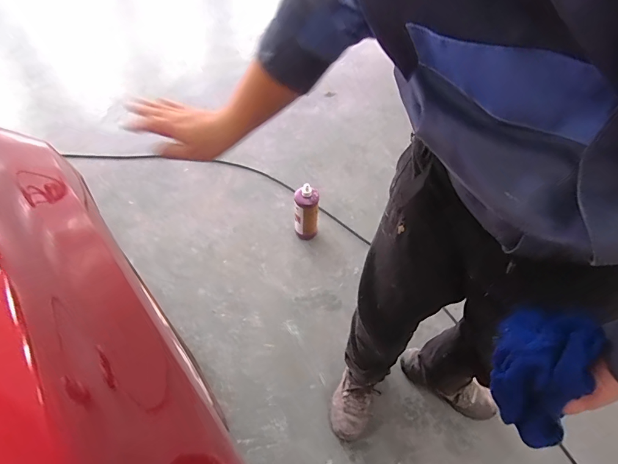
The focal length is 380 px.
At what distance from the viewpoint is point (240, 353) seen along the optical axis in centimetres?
113.0

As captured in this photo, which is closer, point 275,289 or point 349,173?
point 275,289

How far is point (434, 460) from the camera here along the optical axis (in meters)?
0.991

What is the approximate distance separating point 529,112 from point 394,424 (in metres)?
0.990

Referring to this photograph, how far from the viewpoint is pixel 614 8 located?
17.5 cm

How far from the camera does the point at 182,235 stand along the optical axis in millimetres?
1379

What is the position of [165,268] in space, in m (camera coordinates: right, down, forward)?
(-0.493, 0.125, 1.287)

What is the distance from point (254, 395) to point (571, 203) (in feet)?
3.268

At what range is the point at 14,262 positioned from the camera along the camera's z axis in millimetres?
866

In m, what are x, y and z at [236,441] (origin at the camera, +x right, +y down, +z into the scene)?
(-0.190, 0.550, 0.988)

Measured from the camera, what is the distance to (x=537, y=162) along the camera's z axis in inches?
10.16

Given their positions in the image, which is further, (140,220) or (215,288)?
(140,220)

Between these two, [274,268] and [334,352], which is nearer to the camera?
[334,352]

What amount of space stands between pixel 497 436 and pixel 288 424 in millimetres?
563

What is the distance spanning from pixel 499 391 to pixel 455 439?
0.682 metres

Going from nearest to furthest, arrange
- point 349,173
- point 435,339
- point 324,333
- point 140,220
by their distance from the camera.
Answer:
1. point 435,339
2. point 324,333
3. point 140,220
4. point 349,173

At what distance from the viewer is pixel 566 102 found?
24.1cm

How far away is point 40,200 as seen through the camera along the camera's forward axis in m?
0.823

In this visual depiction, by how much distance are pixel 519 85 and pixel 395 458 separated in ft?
3.368

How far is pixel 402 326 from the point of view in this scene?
750 millimetres

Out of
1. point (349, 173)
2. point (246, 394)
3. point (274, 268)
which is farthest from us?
point (349, 173)

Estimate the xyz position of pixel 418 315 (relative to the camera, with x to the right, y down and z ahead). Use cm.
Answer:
(21.5, 16.3, 73.6)

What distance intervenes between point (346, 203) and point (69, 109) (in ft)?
4.463
